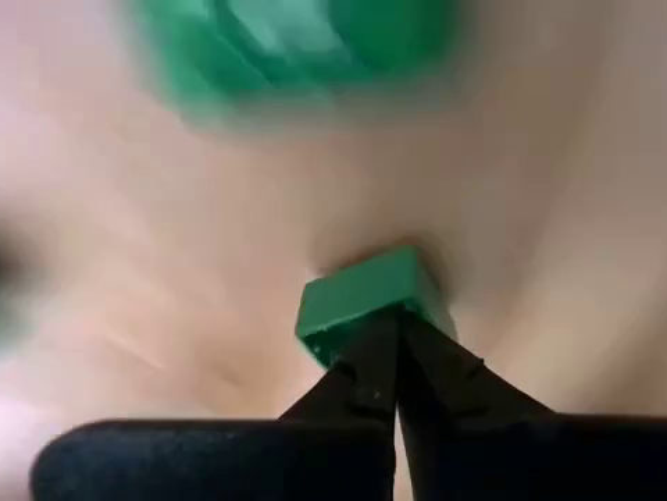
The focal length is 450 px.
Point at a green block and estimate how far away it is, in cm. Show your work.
Position in the image: (236, 49)
Endpoints: (149, 52), (448, 52)
Span in the image = 448 - 149 = 299 px
Real span ≈ 5.5 cm
Depth = focal length · real span / span in the image = 450 · 5.5 / 299 = 8.3 cm
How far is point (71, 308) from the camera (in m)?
0.124
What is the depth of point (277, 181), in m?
0.095
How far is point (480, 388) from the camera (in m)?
0.066
